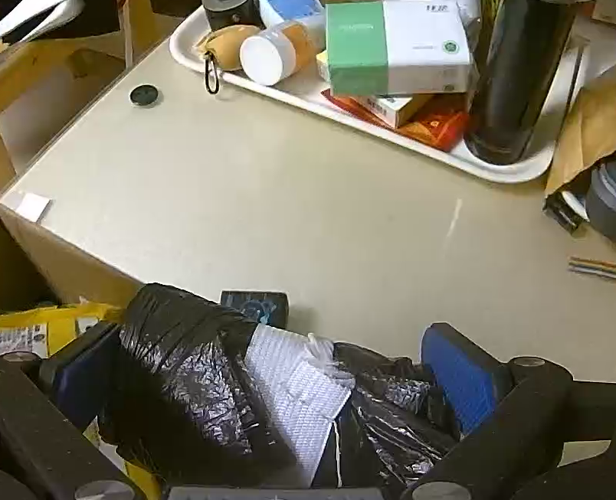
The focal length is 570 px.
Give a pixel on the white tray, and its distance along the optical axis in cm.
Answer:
(516,172), 50.8 cm
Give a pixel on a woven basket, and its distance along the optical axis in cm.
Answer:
No woven basket in view, so I can't say.
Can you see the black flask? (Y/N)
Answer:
Y
